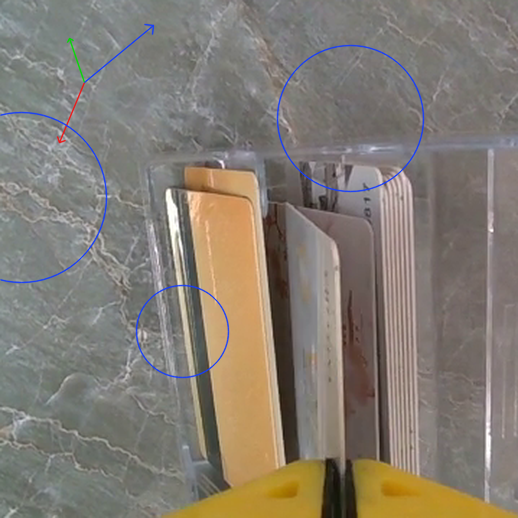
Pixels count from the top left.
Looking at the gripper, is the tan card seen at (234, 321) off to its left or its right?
left
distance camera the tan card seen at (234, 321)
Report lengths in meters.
0.137
